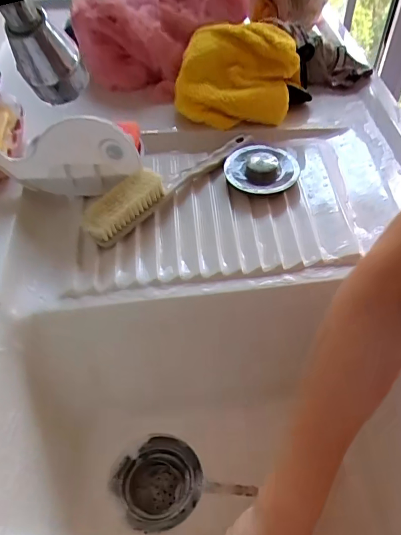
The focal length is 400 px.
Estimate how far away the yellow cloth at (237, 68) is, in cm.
48.3
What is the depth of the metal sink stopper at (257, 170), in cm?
44.5
